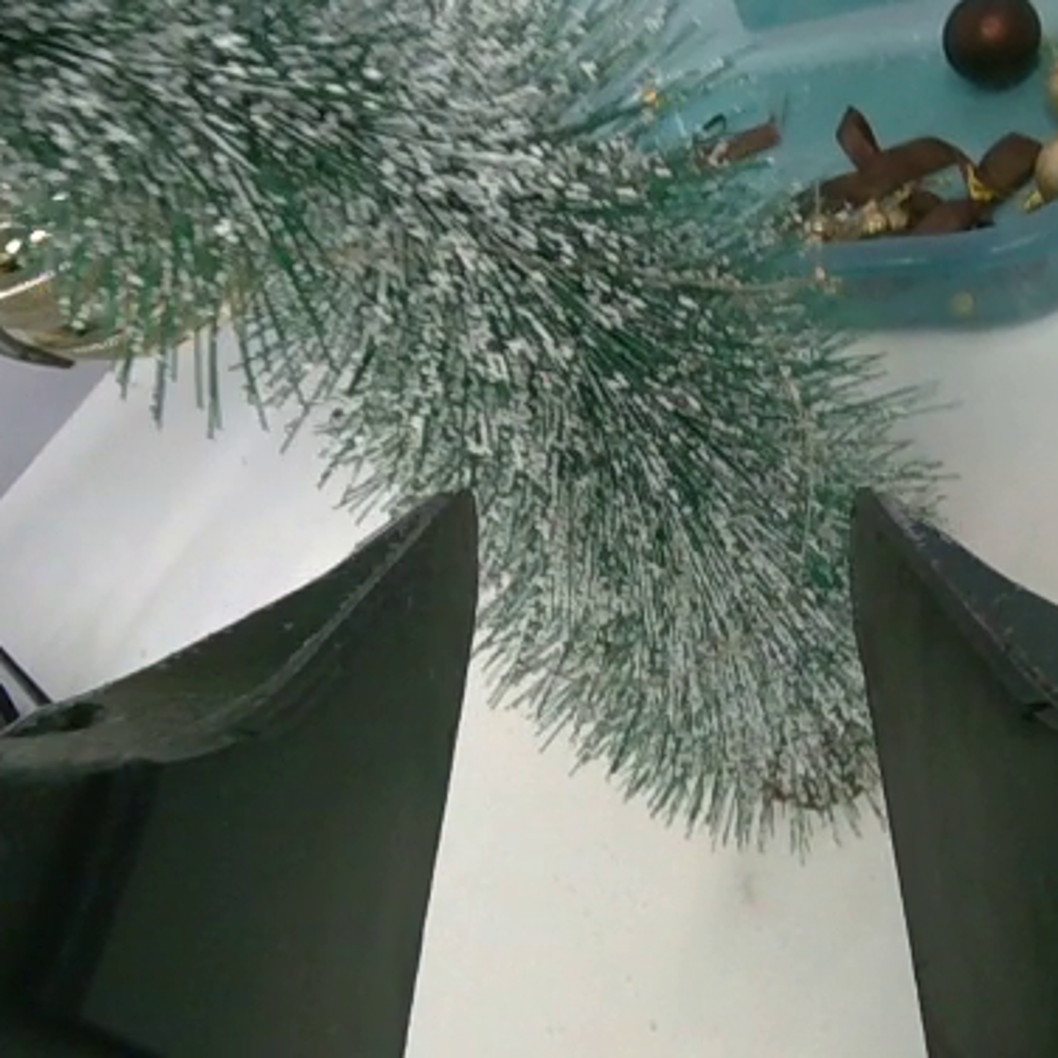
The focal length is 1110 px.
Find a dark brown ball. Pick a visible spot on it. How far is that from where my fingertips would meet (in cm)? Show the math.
Where the fingertips would meet: pixel (659, 514), depth ≈ 14.9 cm
Dark brown ball: pixel (989, 29), depth ≈ 53.4 cm
Ahead = object depth − fingertip depth = 53.4 − 14.9 = 38.5 cm
Right of the fingertips ≈ 15.7 cm
Down from the fingertips ≈ -19.2 cm
Total distance = √(ahead² + right² + down²) = √(38.5² + 15.7² + (-19.2)²) = 45.8 cm
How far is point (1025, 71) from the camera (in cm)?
54.7
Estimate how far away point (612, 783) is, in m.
0.44
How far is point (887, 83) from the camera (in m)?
0.60
